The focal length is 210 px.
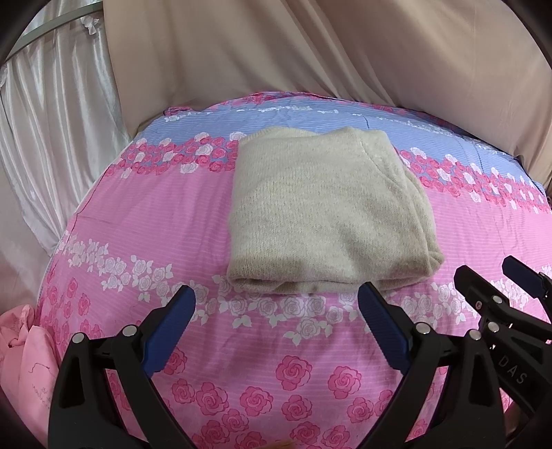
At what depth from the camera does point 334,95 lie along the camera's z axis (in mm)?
518

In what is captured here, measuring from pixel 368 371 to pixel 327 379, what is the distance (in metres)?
0.048

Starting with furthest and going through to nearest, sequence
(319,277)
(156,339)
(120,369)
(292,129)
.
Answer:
(292,129)
(319,277)
(156,339)
(120,369)

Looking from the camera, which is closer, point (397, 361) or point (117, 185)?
point (397, 361)

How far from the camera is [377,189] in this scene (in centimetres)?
22.4

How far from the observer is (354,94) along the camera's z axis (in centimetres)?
49.5

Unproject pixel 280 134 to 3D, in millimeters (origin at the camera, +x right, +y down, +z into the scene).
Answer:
(13, -152, 336)

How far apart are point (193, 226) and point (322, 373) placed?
0.251 meters

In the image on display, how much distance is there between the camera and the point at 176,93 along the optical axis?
0.494 metres

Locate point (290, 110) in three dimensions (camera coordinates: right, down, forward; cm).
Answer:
(4.4, -28.1, 46.6)

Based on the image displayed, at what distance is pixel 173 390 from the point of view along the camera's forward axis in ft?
0.573

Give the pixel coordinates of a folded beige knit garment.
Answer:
(324,211)

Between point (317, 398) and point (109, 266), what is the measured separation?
33.5 centimetres

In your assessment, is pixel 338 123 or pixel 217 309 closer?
pixel 217 309

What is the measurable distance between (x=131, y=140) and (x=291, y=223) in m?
0.539

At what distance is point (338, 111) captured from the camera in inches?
18.60

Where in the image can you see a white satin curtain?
[52,138]

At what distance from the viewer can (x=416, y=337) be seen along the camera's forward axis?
61mm

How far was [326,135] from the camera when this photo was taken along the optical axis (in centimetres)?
28.8

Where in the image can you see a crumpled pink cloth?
(24, 363)
